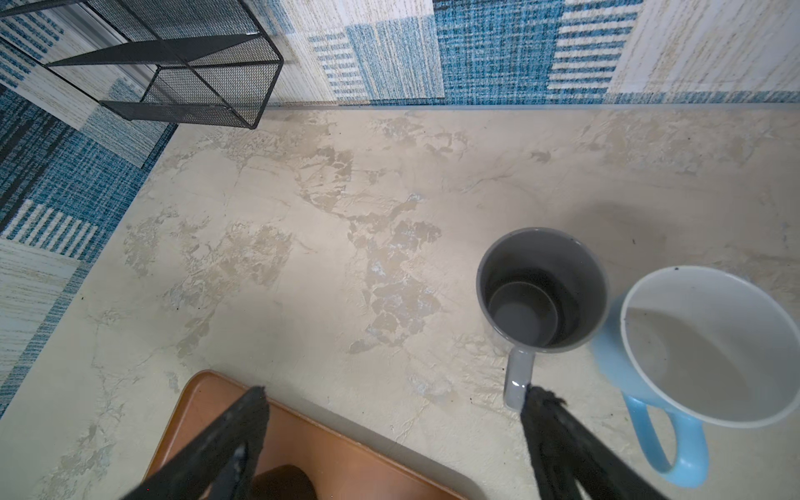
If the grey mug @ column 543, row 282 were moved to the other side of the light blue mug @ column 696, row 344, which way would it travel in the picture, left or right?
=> right
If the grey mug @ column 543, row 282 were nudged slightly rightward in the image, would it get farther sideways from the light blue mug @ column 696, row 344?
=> no
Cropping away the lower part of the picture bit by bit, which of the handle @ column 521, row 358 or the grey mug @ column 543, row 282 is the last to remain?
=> the grey mug
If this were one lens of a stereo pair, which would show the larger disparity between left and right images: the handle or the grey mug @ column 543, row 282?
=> the handle
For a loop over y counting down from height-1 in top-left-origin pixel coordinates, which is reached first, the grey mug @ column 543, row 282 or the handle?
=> the handle
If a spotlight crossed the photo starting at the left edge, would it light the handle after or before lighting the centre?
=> after
